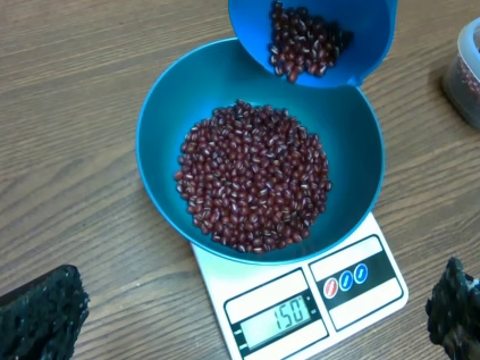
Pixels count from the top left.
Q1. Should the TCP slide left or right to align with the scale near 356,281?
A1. Looks like right.

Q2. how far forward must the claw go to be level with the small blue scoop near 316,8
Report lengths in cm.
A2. Estimated 15.6 cm.

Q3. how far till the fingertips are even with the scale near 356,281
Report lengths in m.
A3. Estimated 0.153 m.

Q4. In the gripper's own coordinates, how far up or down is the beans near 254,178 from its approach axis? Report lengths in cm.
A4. In gripper coordinates, the vertical correction needed to align with the beans near 254,178 is 6.6 cm down.

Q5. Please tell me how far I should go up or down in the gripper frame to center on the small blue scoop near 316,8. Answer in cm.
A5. The gripper's vertical error to the small blue scoop near 316,8, expressed in its own frame, is 5.5 cm up.

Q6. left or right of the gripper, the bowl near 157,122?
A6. I'd say left.

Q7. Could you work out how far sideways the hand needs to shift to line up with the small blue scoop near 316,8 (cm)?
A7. For the small blue scoop near 316,8: 2.9 cm to the right.

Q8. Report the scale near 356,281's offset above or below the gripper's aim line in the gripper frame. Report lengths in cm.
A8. The up/down offset of the scale near 356,281 from the tool axis, in the gripper frame, is 15.0 cm down.

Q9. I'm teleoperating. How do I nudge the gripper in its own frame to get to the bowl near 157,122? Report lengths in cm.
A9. In the end effector's own frame, reaching the bowl near 157,122 takes a move of 7.6 cm to the left, 2.1 cm down and 17.3 cm forward.

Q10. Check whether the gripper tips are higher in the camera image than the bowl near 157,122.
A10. No.

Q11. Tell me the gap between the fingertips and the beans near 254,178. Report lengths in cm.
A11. Distance is 18.5 cm.

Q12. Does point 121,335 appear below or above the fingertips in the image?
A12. In the image, point 121,335 is below the fingertips.

